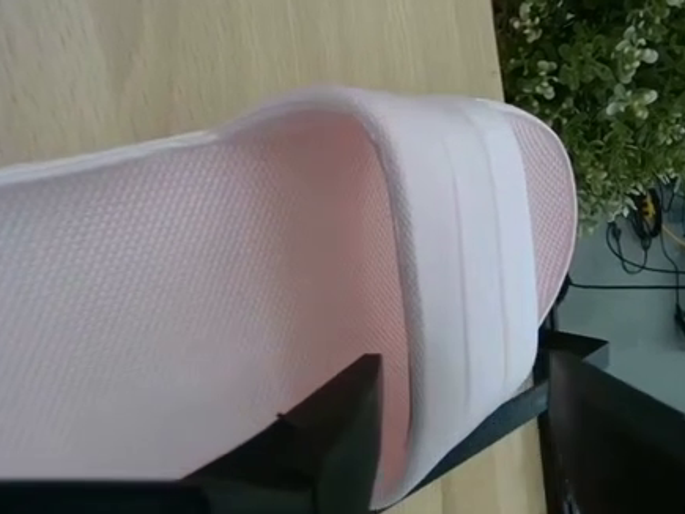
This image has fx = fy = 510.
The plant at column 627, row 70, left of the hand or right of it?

right

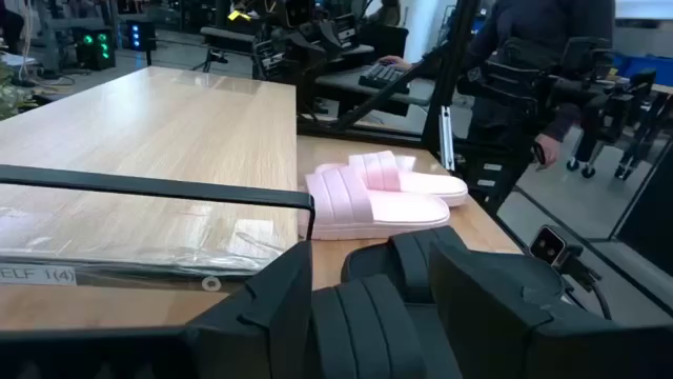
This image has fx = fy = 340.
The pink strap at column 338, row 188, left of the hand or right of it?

left

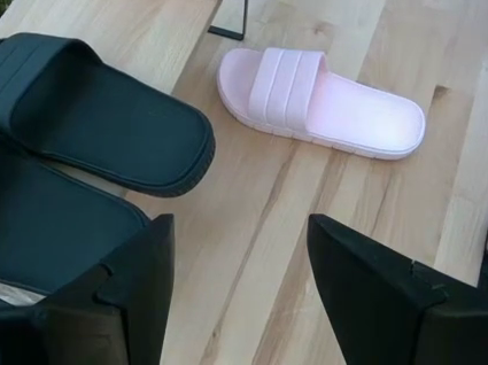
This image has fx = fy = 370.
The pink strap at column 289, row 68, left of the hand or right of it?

right

